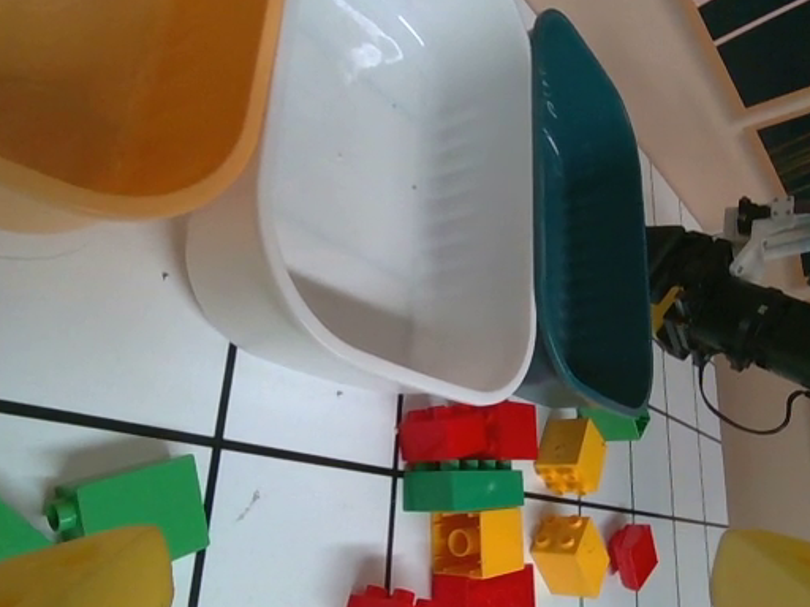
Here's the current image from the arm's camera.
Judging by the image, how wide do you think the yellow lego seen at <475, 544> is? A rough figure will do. Best guess: 3 centimetres.
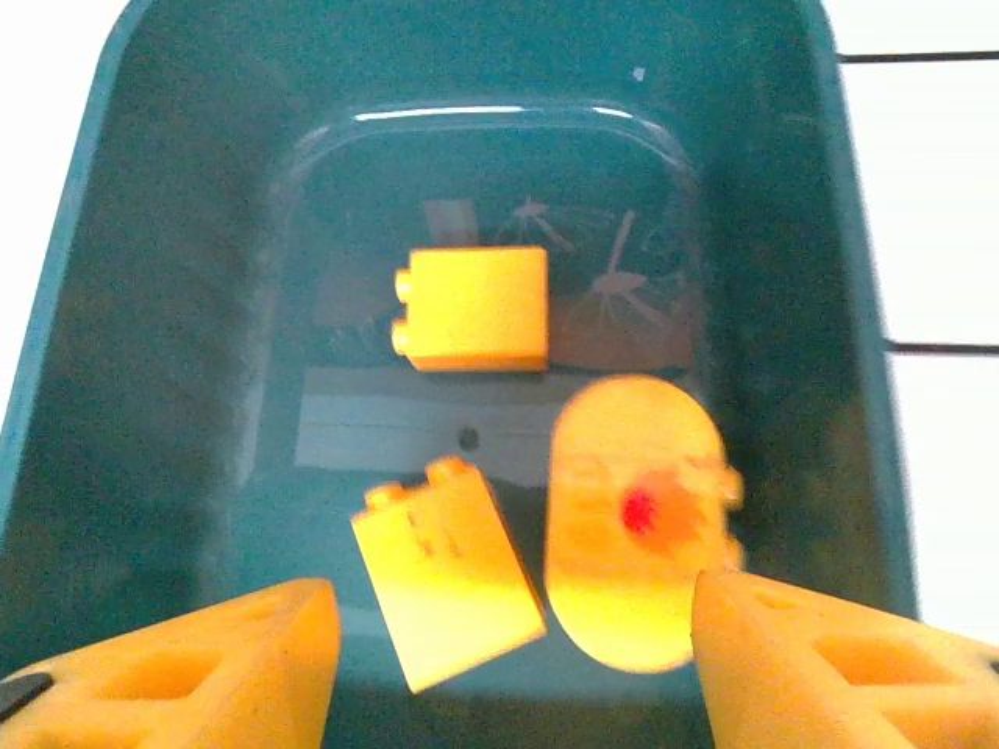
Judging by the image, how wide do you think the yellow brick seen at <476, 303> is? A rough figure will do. Best guess: 4 centimetres.
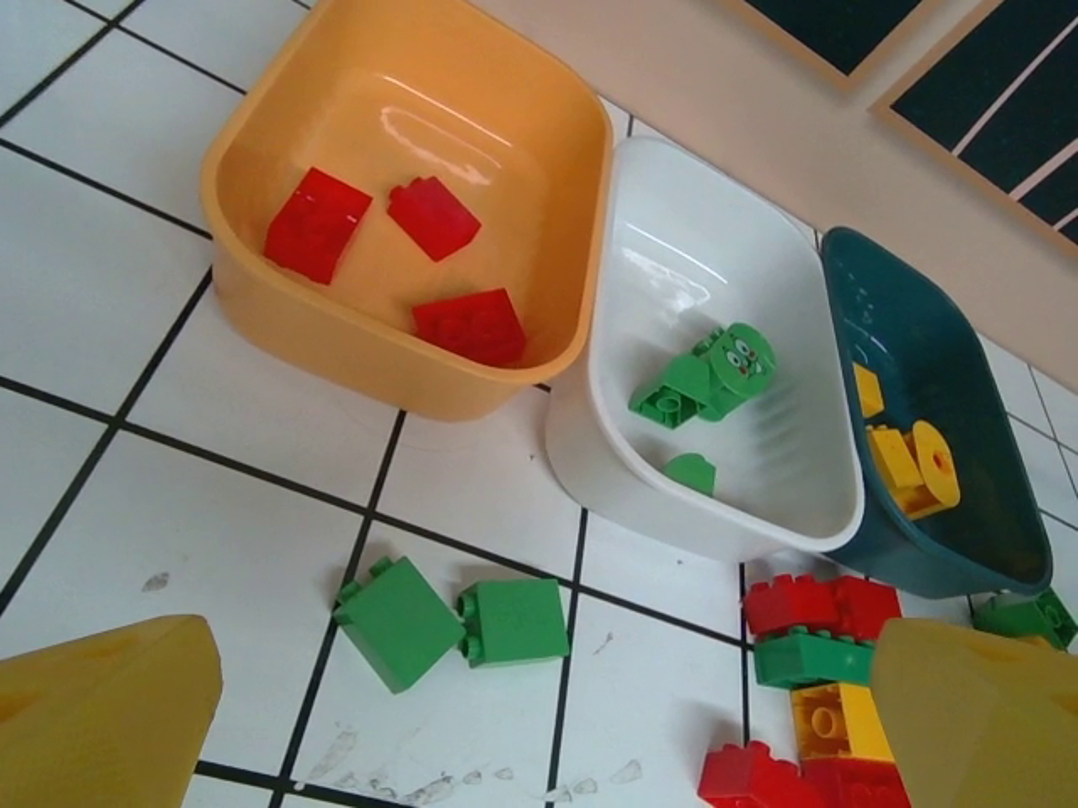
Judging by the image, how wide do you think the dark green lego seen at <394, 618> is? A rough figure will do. Best guess: 3 centimetres.
